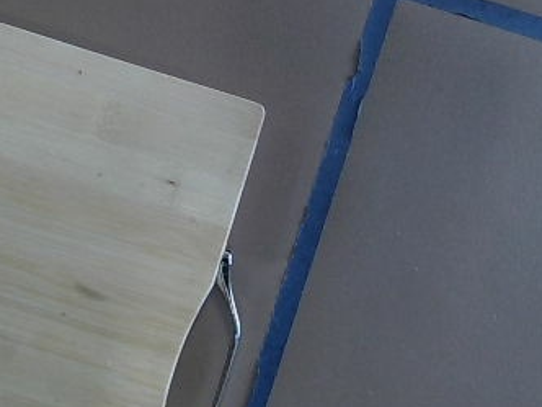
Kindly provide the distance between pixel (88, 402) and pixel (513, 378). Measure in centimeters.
about 19.1 centimeters

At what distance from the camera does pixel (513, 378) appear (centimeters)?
about 35.2 centimeters

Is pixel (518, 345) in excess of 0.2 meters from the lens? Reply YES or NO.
YES

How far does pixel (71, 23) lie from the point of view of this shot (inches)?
about 13.1 inches

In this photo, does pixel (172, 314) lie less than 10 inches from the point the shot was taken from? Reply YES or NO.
NO

